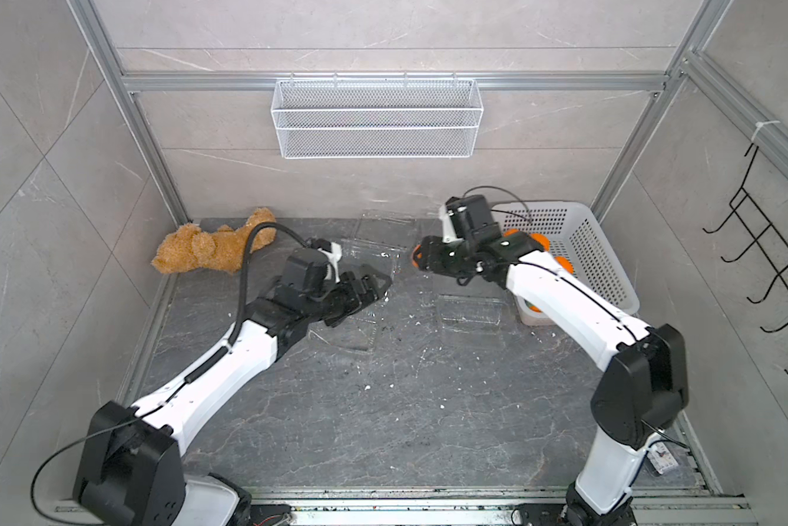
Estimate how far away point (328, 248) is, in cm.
77.5
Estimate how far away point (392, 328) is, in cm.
101.1
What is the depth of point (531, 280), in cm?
58.1
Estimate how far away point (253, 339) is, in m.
0.553
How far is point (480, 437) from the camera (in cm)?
85.4
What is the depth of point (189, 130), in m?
1.045
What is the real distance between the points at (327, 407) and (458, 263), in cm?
41.5
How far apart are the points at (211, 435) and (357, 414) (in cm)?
29.2
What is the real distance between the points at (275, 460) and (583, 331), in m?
0.614
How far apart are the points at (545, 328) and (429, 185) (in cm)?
47.3
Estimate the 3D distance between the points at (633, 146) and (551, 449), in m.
0.741
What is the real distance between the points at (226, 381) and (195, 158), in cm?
78.3
